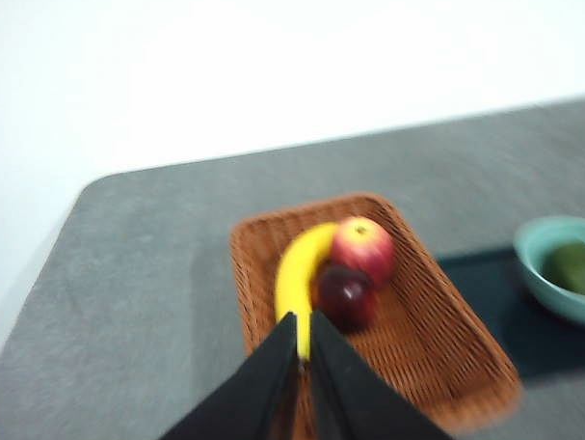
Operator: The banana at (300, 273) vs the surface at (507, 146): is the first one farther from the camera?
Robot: no
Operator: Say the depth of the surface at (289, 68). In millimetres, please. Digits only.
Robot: 728
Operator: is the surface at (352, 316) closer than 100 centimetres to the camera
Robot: yes
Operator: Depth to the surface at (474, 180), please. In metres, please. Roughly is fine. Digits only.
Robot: 0.65
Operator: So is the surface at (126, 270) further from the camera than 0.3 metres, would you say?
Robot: yes
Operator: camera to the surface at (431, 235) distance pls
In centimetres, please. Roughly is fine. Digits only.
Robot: 56
